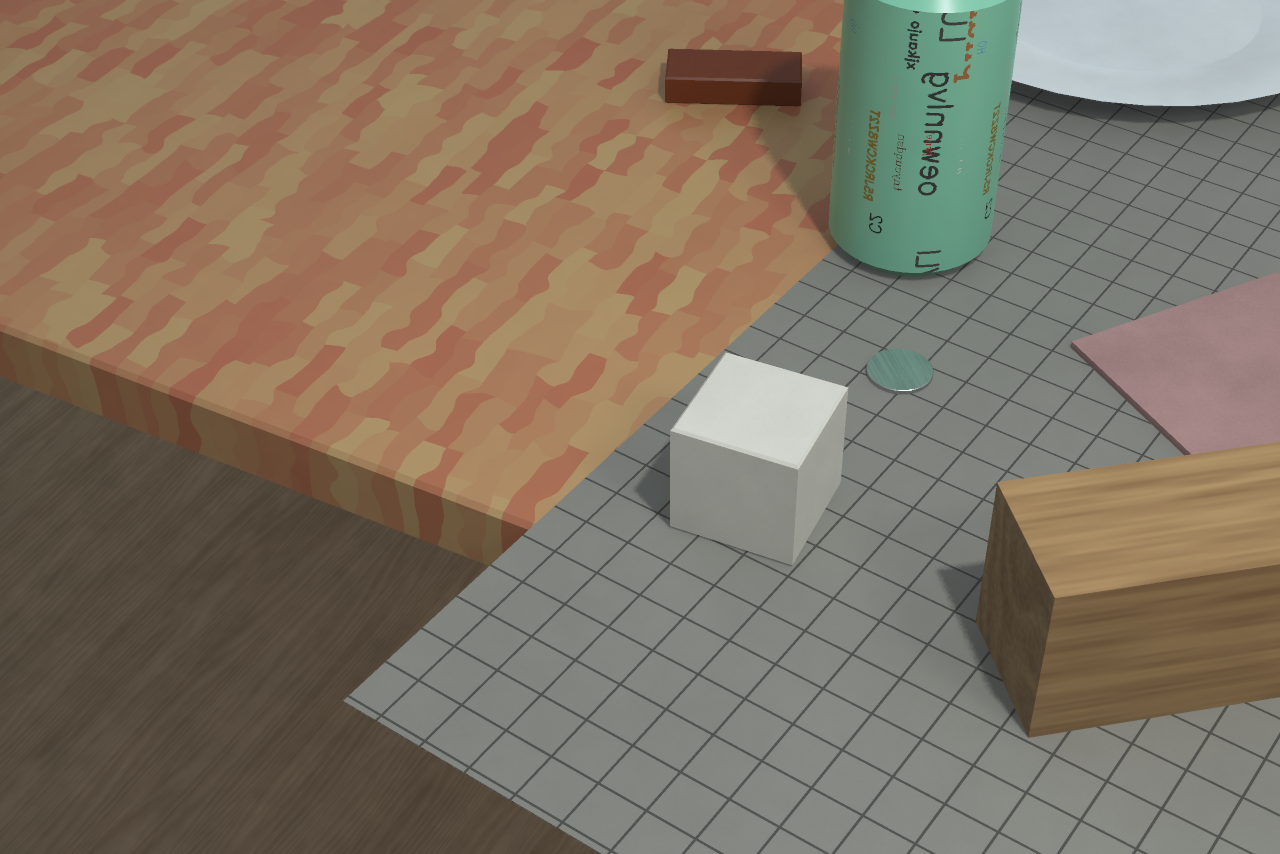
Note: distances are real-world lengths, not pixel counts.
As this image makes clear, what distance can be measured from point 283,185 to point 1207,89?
40.2cm

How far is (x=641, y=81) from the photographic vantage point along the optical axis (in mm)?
876

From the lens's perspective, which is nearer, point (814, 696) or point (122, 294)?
point (814, 696)

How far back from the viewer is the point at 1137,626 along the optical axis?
560mm

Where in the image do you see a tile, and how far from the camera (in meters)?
(1200,367), 0.713 meters

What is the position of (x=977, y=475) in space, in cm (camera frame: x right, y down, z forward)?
(11.8, 1.7, 67.4)

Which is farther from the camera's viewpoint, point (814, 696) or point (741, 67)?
point (741, 67)

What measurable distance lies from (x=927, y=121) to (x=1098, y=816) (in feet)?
0.89

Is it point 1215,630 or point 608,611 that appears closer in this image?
point 1215,630

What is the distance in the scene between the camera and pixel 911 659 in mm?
609

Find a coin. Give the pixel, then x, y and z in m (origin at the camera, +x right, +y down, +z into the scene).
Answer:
(899, 371), at (0.096, -0.021, 0.714)

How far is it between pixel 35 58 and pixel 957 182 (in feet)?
1.45

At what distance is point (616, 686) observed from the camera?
0.60 metres

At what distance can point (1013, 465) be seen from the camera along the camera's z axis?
0.68 meters

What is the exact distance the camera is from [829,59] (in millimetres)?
890

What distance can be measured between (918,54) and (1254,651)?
0.805ft

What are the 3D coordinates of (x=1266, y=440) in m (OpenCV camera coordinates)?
(0.222, 0.005, 0.682)

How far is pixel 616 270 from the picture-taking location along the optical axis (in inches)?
30.21

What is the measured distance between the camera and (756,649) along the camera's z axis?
0.61 meters
